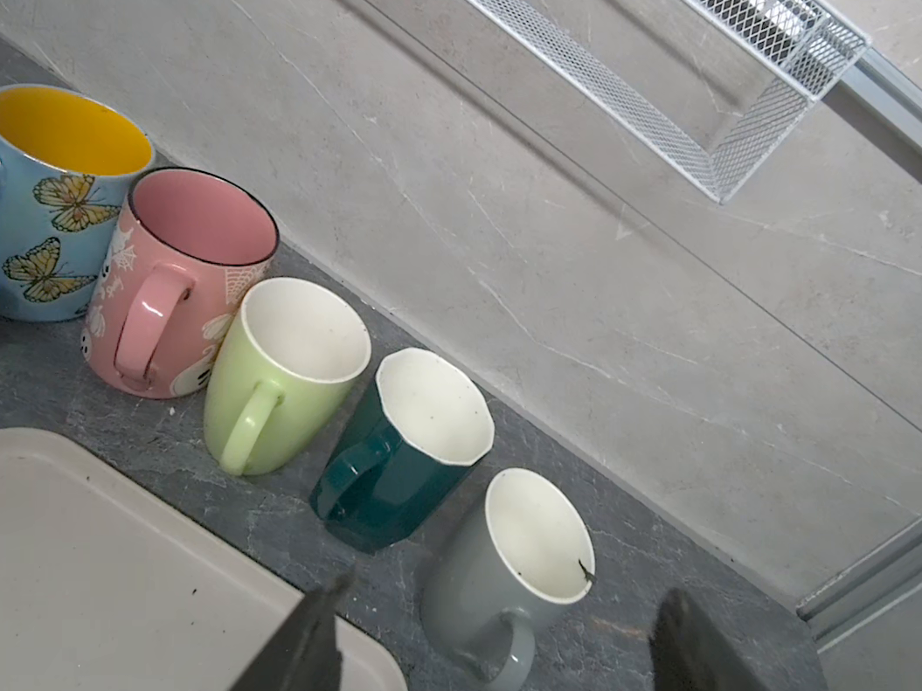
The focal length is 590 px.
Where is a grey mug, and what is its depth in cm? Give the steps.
Position in the image: (508, 570)
Edge pixels: (449, 533), (557, 616)
Apparent span = √((557 − 449)² + (616 − 533)²) = 136 px
Physical span ≈ 7.7 cm
Depth = focal length × physical span ÷ apparent span = 590 × 7.7 ÷ 136 = 33.4 cm
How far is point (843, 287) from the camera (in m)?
0.550
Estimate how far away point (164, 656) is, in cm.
28.8
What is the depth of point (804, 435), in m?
0.606
